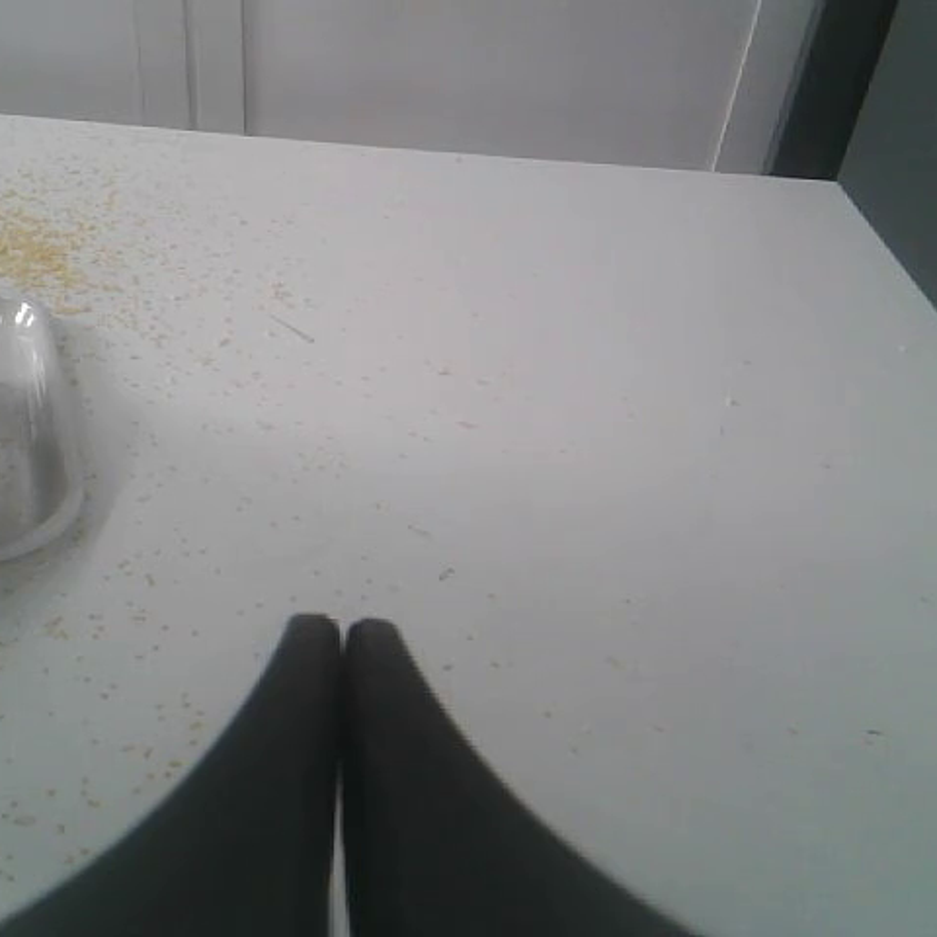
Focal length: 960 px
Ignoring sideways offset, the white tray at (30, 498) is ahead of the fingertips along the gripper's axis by 24.6 cm.
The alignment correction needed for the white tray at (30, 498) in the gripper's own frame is 11.9 cm to the left and 8.7 cm down.
